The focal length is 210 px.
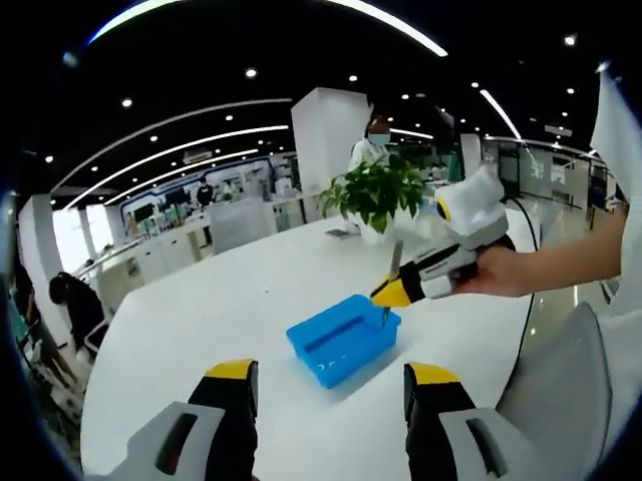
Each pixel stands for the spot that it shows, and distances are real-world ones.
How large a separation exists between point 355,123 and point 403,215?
2.470m

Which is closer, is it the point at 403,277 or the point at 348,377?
the point at 403,277

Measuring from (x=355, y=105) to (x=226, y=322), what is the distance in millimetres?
3420

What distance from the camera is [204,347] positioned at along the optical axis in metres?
0.387

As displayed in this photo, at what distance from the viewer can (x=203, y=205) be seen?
4163 mm

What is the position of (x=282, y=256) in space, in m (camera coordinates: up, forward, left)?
(0.015, 0.822, 0.199)

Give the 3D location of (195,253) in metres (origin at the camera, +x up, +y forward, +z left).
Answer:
(0.084, 2.219, 1.696)

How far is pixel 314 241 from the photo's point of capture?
0.923m

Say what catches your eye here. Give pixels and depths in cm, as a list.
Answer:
- container [341, 341]: 37.8 cm

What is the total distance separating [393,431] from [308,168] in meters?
3.548

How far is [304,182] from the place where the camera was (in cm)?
348.6

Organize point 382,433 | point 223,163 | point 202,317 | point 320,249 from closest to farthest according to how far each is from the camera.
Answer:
point 382,433 → point 202,317 → point 320,249 → point 223,163

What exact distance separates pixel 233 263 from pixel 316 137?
268.6 cm

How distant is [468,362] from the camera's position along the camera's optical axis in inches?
10.71

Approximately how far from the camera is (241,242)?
5.246 ft

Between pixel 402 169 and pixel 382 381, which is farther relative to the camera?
pixel 402 169

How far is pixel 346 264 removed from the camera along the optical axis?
0.679 metres

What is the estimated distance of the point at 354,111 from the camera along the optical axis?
2.689 m
